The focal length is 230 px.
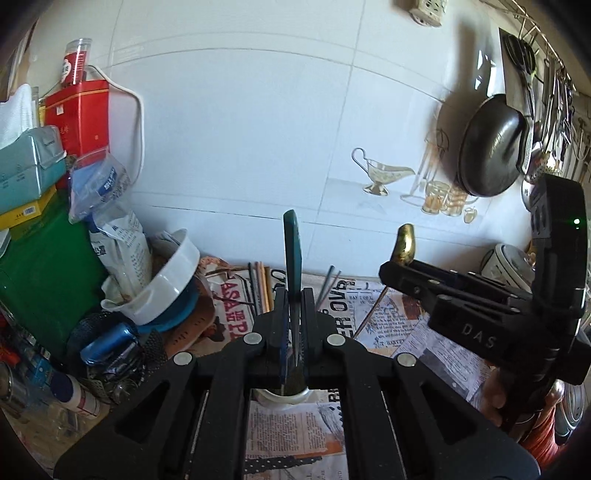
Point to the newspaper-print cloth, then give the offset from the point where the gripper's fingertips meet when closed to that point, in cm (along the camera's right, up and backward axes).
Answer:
[388, 325], offset (21.1, -16.5, -33.1)

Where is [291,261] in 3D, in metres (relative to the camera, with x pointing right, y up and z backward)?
(-0.003, -0.013, -0.127)

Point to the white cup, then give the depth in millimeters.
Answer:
[292, 397], 234 millimeters

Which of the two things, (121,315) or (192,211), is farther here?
(192,211)

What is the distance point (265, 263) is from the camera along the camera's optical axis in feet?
1.575

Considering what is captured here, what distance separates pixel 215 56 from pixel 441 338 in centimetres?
73.7

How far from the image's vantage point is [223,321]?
1.337 feet

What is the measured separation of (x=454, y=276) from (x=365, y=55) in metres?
0.333

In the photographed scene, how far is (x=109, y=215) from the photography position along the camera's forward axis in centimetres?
22.6

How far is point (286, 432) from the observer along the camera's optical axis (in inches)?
9.98

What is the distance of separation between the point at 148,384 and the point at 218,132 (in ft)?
1.171

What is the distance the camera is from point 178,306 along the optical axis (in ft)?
1.146

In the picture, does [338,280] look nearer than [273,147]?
No

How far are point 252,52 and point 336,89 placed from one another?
143mm

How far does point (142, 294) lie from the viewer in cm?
24.9

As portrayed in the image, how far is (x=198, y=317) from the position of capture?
0.374 m

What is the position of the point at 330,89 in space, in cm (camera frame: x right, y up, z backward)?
(5.3, 22.8, -29.2)

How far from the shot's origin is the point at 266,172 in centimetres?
37.0

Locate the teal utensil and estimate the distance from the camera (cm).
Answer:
(292, 251), 12.7 cm

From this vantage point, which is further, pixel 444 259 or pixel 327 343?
pixel 444 259
